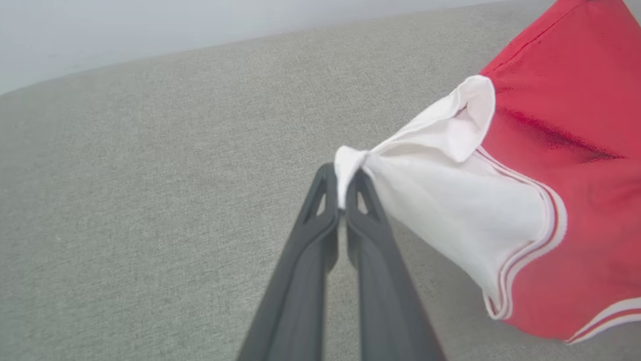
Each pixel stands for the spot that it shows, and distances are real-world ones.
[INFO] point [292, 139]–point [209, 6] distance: 41.8 cm.
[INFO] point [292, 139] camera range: 30.6 cm.
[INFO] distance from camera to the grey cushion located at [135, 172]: 30.2 cm.
